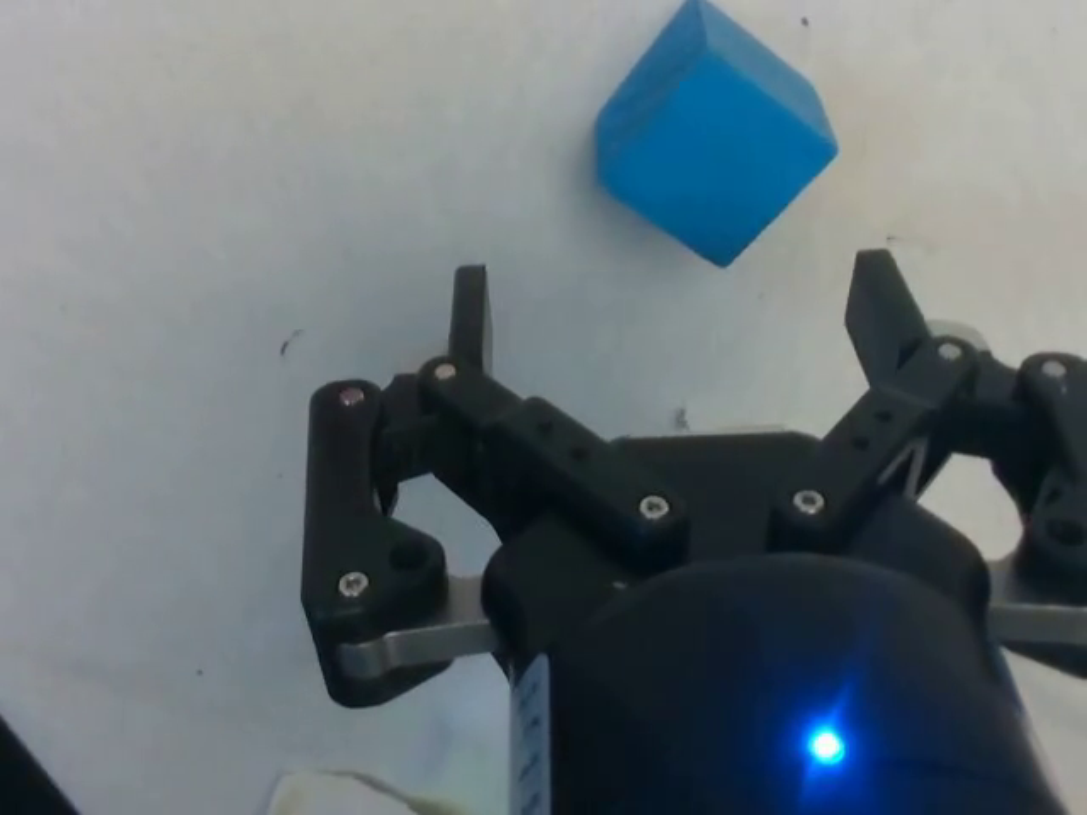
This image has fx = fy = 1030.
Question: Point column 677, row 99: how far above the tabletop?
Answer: It's 5.2cm up.

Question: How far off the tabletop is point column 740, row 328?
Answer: It's 0.0cm up.

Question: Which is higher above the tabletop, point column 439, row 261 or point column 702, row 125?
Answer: It's point column 702, row 125.

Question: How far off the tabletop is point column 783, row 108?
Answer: It's 5.2cm up.

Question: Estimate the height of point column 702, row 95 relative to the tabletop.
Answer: Its height is 5.2cm.

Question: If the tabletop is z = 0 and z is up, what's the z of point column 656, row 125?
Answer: Its height is 5.1cm.

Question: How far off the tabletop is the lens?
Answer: The camera is at 32.8cm.

